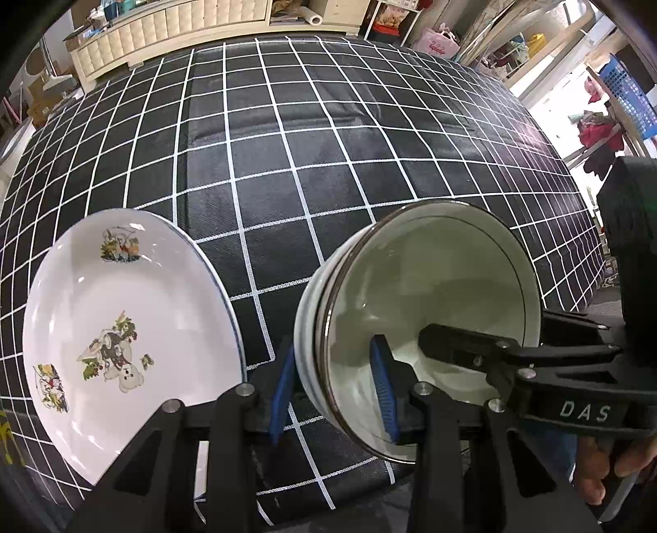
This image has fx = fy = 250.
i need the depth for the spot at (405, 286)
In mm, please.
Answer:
119 mm
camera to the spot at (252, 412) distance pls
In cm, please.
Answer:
6.8 cm
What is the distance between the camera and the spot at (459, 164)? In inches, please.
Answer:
9.7 in
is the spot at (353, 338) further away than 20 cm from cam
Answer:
No
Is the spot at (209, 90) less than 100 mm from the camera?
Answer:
No
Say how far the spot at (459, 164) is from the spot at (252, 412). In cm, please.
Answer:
30.3 cm
